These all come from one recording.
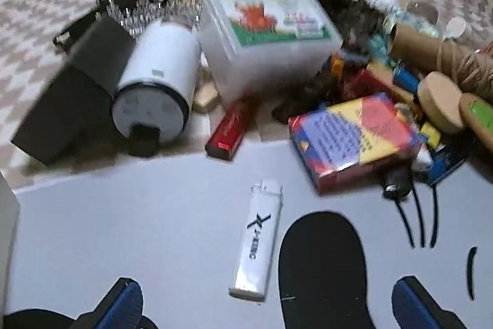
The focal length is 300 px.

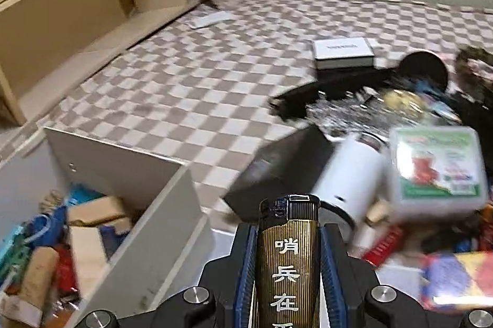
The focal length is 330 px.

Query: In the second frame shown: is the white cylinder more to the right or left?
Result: Right.
